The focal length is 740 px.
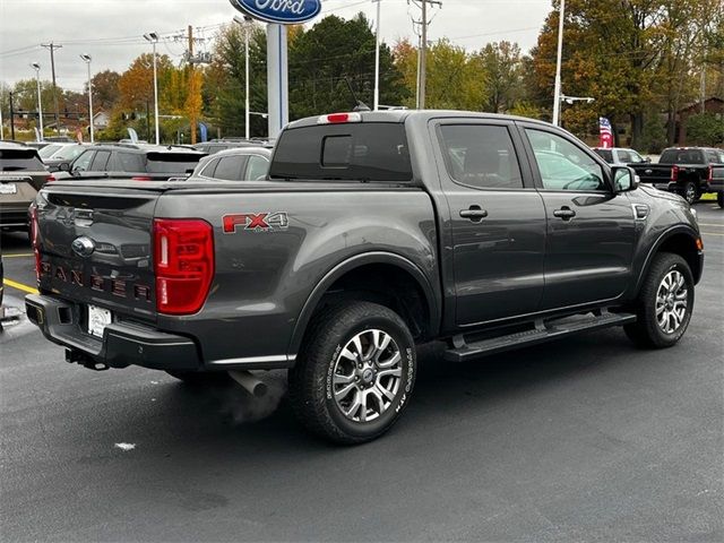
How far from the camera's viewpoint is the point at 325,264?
4023 mm

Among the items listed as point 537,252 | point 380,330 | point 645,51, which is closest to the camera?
point 380,330

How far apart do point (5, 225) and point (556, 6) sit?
55.0 metres

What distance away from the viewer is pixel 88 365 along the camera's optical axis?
167 inches

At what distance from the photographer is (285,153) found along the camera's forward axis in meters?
5.73

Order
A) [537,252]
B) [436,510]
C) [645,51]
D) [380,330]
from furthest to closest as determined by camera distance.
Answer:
1. [645,51]
2. [537,252]
3. [380,330]
4. [436,510]

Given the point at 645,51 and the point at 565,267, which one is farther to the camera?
the point at 645,51

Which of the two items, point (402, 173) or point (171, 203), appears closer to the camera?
point (171, 203)

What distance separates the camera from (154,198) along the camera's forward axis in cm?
365

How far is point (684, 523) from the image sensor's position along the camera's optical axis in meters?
3.41

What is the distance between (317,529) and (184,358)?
104 centimetres

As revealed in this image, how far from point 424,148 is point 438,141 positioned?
0.16 m

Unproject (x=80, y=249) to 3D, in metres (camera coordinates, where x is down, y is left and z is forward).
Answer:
(-0.12, 1.55, 4.09)

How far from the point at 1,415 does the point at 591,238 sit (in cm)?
427

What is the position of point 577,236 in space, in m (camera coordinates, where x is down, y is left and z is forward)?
(-0.25, -1.59, 5.47)

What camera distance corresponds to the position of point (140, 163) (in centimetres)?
1309

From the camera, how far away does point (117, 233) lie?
385cm

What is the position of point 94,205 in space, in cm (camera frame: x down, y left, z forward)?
(-36, 144, 401)

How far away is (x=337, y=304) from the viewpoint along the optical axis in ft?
14.1

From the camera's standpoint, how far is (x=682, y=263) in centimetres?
643

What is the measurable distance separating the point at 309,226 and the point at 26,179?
29.7ft

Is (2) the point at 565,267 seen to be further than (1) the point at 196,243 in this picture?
Yes

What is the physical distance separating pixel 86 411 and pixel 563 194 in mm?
3641
